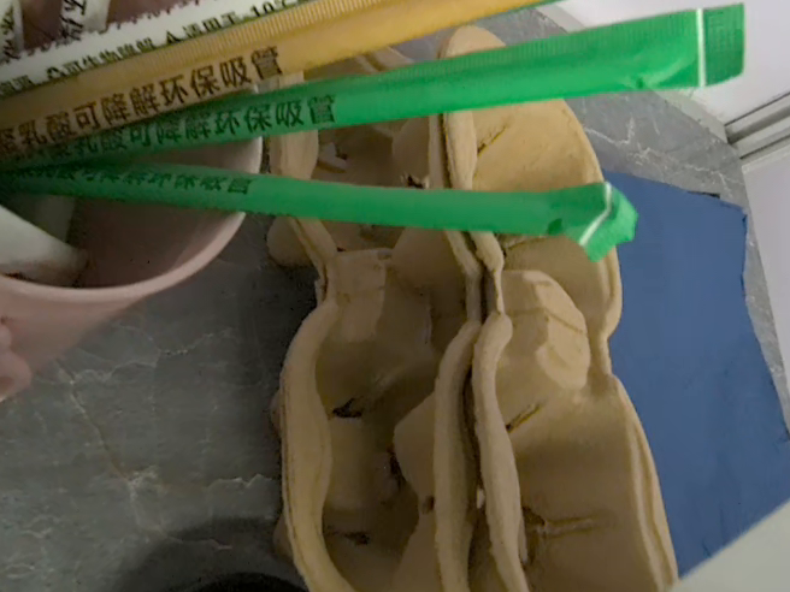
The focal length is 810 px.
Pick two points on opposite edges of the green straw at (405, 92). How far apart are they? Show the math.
Real size ~ 15.4 cm
Edges: (39, 149), (743, 41)
Apparent size = sqrt((743 - 39)**2 + (149 - 41)**2) = 712 px
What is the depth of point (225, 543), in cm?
27.6
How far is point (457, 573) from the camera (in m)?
0.21
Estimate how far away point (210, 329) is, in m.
0.29
